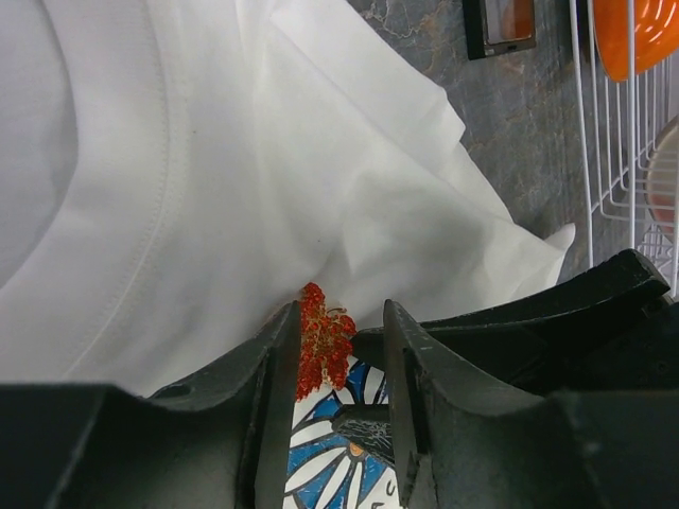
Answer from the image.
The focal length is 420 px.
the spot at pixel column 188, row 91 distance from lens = 12 centimetres
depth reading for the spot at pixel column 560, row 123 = 33 centimetres
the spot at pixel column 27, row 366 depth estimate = 10 centimetres
